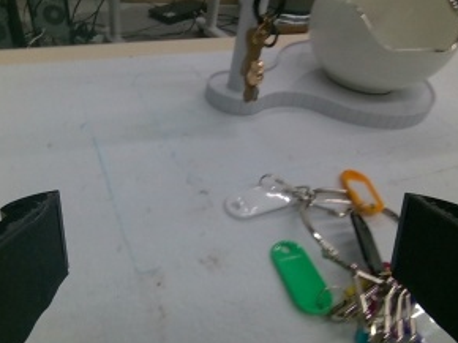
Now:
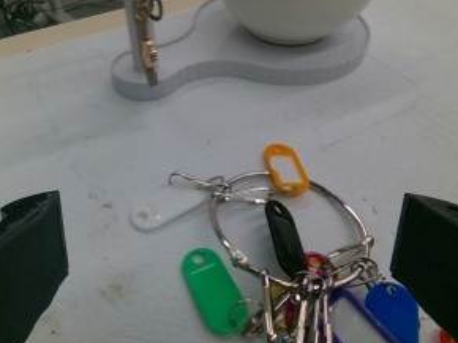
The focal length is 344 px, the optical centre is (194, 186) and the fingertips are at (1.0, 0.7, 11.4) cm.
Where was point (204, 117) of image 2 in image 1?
[287, 137]
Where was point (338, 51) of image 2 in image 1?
[407, 105]
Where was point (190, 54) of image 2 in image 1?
[276, 83]
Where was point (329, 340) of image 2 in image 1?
[413, 331]
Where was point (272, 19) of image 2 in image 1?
[355, 66]
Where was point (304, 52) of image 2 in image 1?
[375, 100]
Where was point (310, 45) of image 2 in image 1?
[381, 95]
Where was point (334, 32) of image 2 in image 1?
[404, 88]
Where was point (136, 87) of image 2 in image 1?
[230, 101]
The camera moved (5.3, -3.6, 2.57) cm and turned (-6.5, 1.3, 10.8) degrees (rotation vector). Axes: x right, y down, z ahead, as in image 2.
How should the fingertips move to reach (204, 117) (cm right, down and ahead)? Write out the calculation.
Same point in image 1: (287, 137)
Lens distortion: small
With the camera's turn undone = (287, 137) rotated by (6.5, -1.3, -10.8) degrees = (266, 81)
Shift in x = 266 - 204 = 62 px
Pixels from centre = 266 - 194 = 72 px
Depth = (focal length * move right - pixels from centre * move ahead) / shift = (344 * 5.3 - 72 * 2.57) / 62 = (1823.2 - 185.04) / 62 = 1638.16 / 62 = 26.4 cm
Right of the camera = (x - centre x) * depth / focal length = (204 - 194) * 26.4 / 344 = 0.8 cm
Down from the camera = (y - centre y) * depth / focal length = (117 - 186) * 26.4 / 344 = -5.3 cm
From the fingertips = (right, down, depth) - fingertips = (0.8, -5.3, 26.4) - (1.0, 0.7, 11.4) = (-0.2, -6.0, 15.0) cm
Would closing now pinch that exact spot? no
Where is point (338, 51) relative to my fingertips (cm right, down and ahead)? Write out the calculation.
Same point in image 1: (407, 105)
Lens distortion: small
With the camera's turn undone = (407, 105) rotated by (6.5, -1.3, -10.8) degrees = (382, 25)
Shift in x = 382 - 338 = 44 px
Pixels from centre = 382 - 194 = 188 px
Depth = (focal length * move right - pixels from centre * move ahead) / shift = (344 * 5.3 - 188 * 2.57) / 44 = (1823.2 - 483.16) / 44 = 1340.04 / 44 = 30.5 cm
Right of the camera ≈ 12.9 cm
Down from the camera ≈ -12.1 cm
From the fingertips = (right, down, depth) - fingertips = (12.9, -12.1, 30.5) - (1.0, 0.7, 11.4) = (11.9, -12.8, 19.1) cm
Would closing now pinch that exact spot? no
